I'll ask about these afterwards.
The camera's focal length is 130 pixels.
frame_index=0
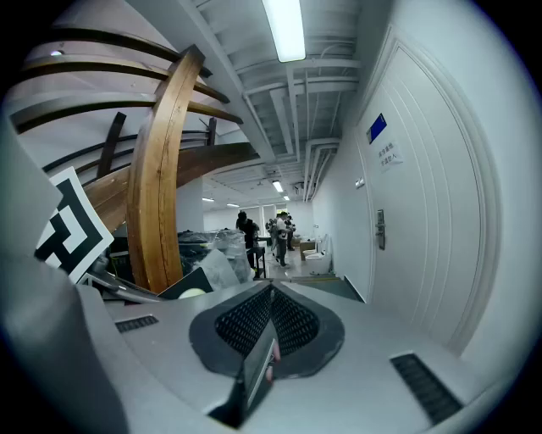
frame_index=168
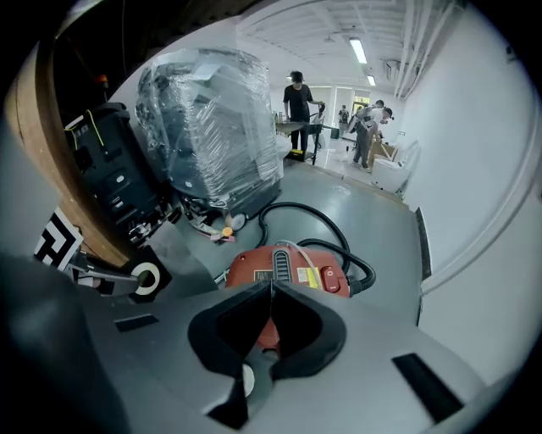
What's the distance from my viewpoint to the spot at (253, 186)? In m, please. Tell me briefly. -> Close to 0.81 meters.
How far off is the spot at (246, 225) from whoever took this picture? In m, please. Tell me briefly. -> Maybe 0.92 meters.
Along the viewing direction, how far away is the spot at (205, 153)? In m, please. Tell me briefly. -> Around 0.49 meters.
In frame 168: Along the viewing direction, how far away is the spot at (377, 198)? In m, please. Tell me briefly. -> Close to 1.16 meters.
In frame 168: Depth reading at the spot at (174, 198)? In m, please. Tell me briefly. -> Around 1.05 meters.
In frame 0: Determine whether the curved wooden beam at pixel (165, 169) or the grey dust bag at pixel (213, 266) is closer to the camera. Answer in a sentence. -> That's the grey dust bag.
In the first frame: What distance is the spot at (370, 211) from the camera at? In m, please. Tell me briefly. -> Somewhere near 1.05 meters.
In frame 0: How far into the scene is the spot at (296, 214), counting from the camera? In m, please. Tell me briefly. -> Roughly 4.87 meters.
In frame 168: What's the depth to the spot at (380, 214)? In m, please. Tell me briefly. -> Around 0.96 meters.
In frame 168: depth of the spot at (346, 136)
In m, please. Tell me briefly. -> 4.25 meters, roughly.
